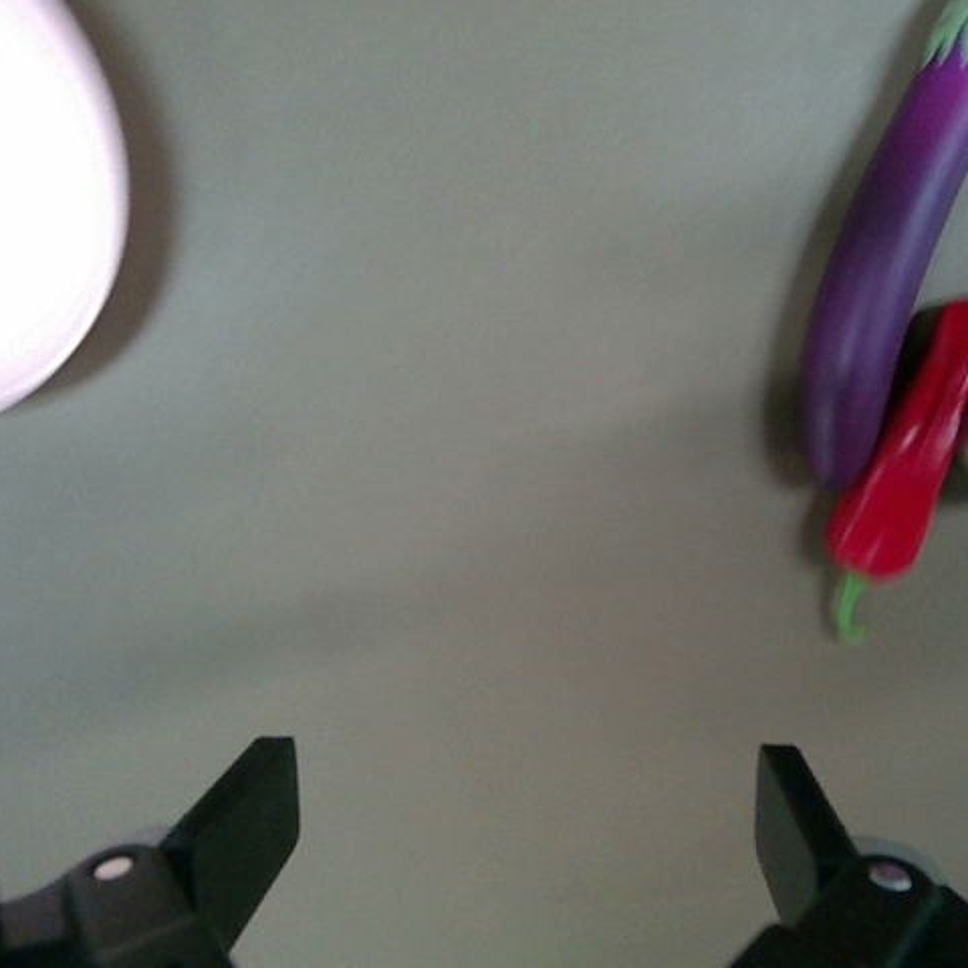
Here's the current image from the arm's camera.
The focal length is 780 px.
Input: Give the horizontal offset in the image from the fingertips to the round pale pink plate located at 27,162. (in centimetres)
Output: 20.3 left
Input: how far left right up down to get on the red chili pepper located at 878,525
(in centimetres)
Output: 15.1 right / 2.9 up
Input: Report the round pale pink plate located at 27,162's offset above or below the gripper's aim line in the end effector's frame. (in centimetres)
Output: 17.8 up
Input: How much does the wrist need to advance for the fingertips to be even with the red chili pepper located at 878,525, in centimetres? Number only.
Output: 20.6
